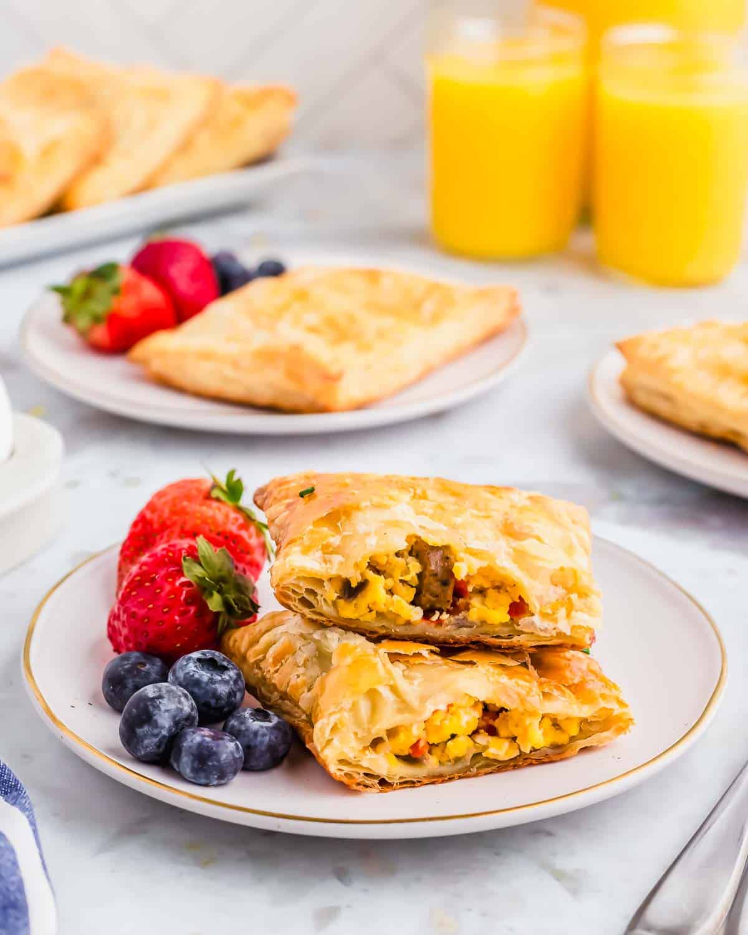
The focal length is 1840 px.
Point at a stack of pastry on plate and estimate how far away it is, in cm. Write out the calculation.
Position in the image: (429, 629)
Edges: (272, 584), (617, 688)
Size in the image = √((617 − 272)² + (688 − 584)²) = 360 px
Actual size ≈ 9.0 cm
Depth = focal length × actual size ÷ size in the image = 1840 × 9.0 ÷ 360 = 46.0 cm
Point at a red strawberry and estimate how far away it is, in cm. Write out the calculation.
Position in the image: (179, 601)
Edges: (106, 631), (243, 575)
Size in the image = √((243 − 106)² + (631 − 575)²) = 148 px
Actual size ≈ 3.9 cm
Depth = focal length × actual size ÷ size in the image = 1840 × 3.9 ÷ 148 = 48.5 cm
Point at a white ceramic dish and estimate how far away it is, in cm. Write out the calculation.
Position in the image: (427, 807)
Edges: (52, 723), (714, 712)
Size in the image = √((714 − 52)² + (723 − 712)²) = 662 px
Actual size ≈ 16.2 cm
Depth = focal length × actual size ÷ size in the image = 1840 × 16.2 ÷ 662 = 45.0 cm
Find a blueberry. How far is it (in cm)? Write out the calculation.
Position in the image: (155, 721)
Edges: (129, 753), (182, 688)
Size in the image = √((182 − 129)² + (753 − 688)²) = 84 px
Actual size ≈ 2.0 cm
Depth = focal length × actual size ÷ size in the image = 1840 × 2.0 ÷ 84 = 43.8 cm
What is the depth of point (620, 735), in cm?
44.5
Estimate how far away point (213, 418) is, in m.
0.64
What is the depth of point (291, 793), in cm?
43.0
